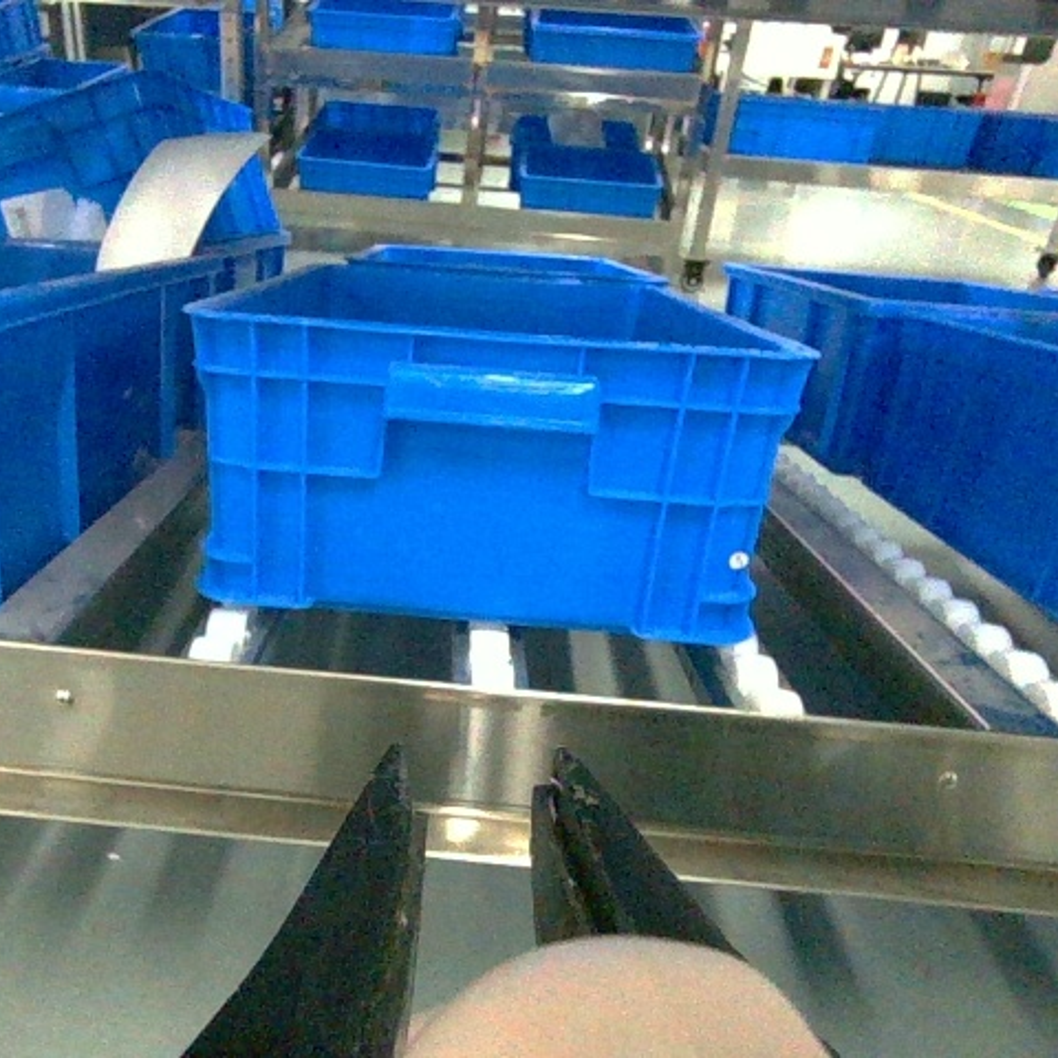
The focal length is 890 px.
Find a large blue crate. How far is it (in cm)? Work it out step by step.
Position in the image: (444, 441)
Edges: (207, 424), (769, 471)
Size in the image = sqrt((769 - 207)^2 + (471 - 424)^2) = 564 px
Real size ≈ 28.4 cm
Depth = focal length * real size / size in the image = 890 * 28.4 / 564 = 44.8 cm
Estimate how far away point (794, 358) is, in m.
0.416
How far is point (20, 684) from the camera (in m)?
0.396
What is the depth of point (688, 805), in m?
0.404
